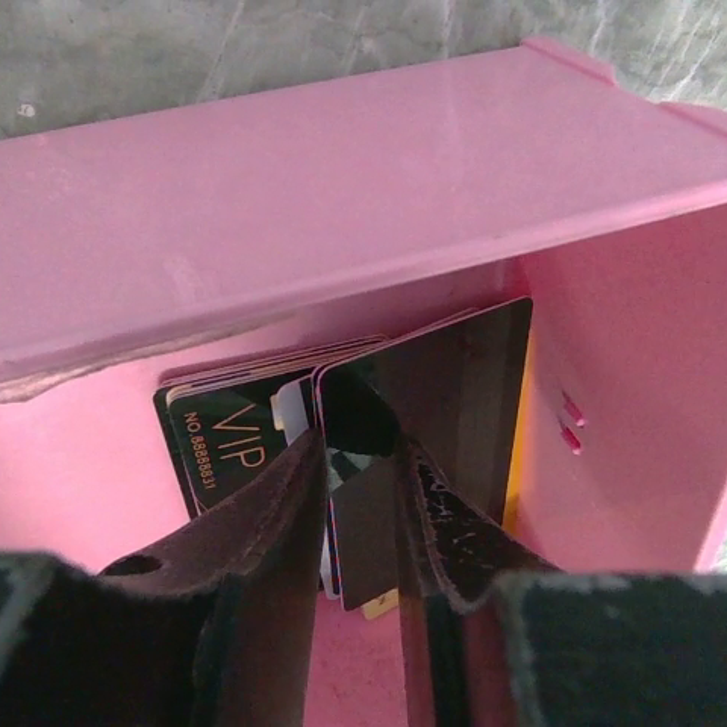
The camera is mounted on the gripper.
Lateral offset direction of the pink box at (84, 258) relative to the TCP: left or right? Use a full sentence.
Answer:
Relative to the end effector, the pink box at (84, 258) falls on the left.
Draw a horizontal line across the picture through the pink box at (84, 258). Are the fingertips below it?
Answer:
Yes.
